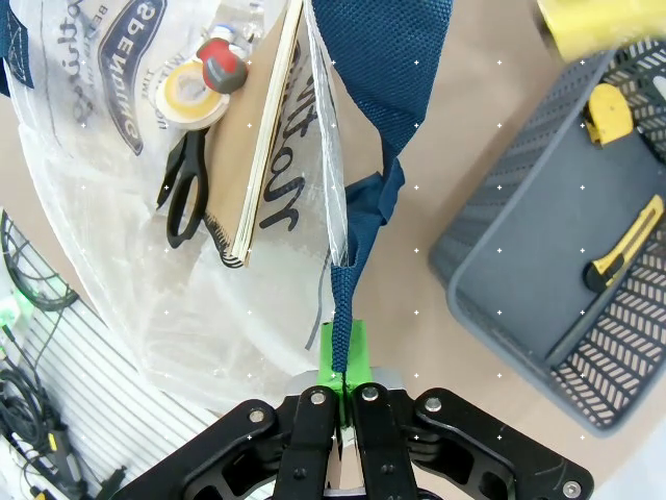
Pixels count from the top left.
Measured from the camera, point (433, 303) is 34.7 centimeters away.
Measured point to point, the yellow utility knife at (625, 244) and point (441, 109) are 23.2 centimeters apart.
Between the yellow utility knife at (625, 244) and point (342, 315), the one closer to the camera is point (342, 315).
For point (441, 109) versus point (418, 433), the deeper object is point (441, 109).
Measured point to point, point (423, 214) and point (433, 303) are 8.5 centimeters apart.
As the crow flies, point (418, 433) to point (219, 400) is 34.0 centimeters.
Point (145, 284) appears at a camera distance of 35.7 centimeters.
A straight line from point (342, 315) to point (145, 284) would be 30.4 centimeters long.
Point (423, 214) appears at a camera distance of 34.4 centimeters.
